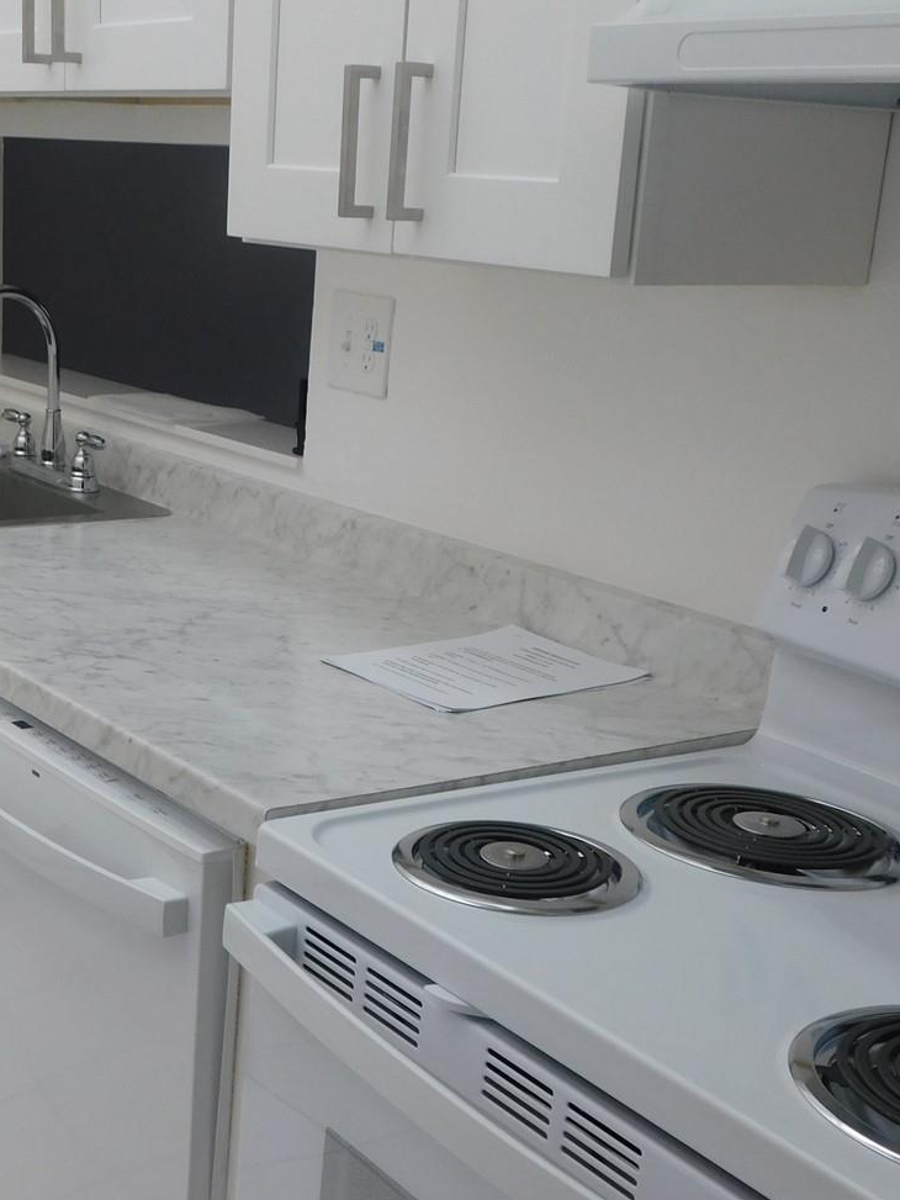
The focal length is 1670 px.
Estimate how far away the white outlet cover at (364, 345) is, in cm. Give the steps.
Edges: (363, 292), (353, 394)
True size ≈ 13.0 cm
Apparent size = sqrt((363 - 353)^2 + (394 - 292)^2) = 102 px
Distance = focal length * true size / apparent size = 1670 * 13.0 / 102 = 212.8 cm
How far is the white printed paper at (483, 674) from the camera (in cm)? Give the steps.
Edges: (323, 660), (646, 676)
True size ≈ 33.5 cm
Apparent size = sqrt((646 - 323)^2 + (676 - 660)^2) = 323 px
Distance = focal length * true size / apparent size = 1670 * 33.5 / 323 = 173.2 cm
